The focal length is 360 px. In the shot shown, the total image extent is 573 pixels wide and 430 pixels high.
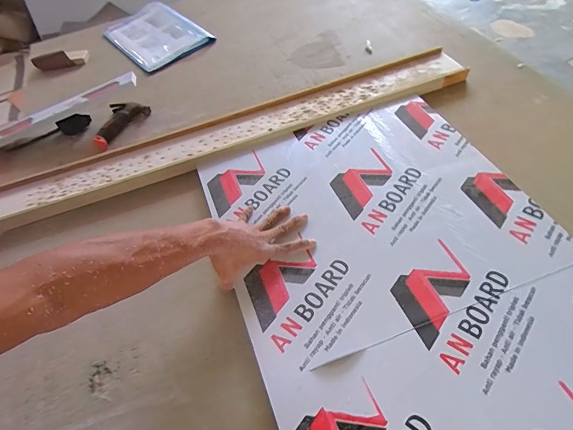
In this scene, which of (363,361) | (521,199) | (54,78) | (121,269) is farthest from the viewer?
(54,78)

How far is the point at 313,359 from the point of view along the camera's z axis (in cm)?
50.2

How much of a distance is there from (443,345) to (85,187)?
71.6 cm

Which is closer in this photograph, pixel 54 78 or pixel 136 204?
pixel 136 204

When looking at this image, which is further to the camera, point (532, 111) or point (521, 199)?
point (532, 111)

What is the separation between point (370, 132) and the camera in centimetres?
75.2

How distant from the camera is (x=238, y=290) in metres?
0.58

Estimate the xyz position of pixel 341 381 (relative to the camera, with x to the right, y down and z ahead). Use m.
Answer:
(0.072, 0.221, 0.482)

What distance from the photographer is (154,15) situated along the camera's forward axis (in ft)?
3.75

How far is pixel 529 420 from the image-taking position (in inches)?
17.43

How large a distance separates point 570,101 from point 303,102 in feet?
1.81

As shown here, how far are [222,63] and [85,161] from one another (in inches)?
17.08

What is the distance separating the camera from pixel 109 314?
577mm

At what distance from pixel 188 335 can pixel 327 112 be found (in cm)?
54.1

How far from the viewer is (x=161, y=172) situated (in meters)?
0.74

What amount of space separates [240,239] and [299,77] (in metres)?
0.54

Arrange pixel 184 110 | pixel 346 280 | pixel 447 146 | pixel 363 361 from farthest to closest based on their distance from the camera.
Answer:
pixel 184 110 → pixel 447 146 → pixel 346 280 → pixel 363 361

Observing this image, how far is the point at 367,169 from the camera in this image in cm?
70.0

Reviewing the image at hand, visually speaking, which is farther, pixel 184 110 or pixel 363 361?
pixel 184 110

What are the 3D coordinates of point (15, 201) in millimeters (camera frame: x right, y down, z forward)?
(-562, -27, 712)

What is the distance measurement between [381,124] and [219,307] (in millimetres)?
492

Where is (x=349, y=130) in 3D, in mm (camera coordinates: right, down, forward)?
(131, -177, 764)

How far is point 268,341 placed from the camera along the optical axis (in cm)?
52.3
